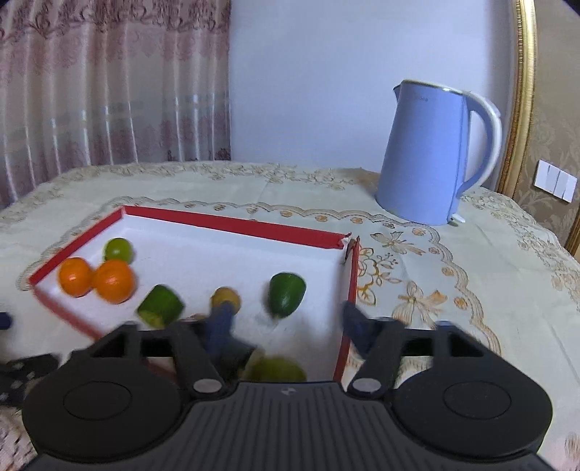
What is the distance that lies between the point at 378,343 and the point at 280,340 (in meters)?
0.145

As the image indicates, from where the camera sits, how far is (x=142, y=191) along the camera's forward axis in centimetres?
46.4

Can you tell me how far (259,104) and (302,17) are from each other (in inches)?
18.18

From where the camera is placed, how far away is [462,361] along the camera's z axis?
0.186ft

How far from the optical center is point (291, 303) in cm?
21.9

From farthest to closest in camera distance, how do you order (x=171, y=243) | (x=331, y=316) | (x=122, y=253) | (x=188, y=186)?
(x=188, y=186)
(x=171, y=243)
(x=122, y=253)
(x=331, y=316)

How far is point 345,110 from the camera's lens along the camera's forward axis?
969 millimetres

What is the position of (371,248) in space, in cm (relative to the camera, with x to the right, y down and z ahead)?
(10.7, 0.9, 33.0)

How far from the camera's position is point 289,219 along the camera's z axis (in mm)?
386

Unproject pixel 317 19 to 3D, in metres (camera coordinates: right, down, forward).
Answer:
(0.121, -0.888, 0.815)

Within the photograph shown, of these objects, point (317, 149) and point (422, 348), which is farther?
point (317, 149)

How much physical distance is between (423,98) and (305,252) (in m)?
0.292

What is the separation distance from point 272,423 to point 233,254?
0.263 meters

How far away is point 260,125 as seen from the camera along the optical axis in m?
1.179

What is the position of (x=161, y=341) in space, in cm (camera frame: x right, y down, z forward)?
(-4.2, 3.4, 8.0)

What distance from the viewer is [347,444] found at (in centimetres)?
3.9

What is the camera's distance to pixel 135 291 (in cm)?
23.9

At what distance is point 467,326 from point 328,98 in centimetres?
100.5

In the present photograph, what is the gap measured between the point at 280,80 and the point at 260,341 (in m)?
1.128

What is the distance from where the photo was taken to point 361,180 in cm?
55.5

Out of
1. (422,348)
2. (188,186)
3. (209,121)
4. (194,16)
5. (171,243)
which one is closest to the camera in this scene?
(422,348)

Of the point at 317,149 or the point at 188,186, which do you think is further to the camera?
the point at 317,149

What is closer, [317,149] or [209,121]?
[317,149]
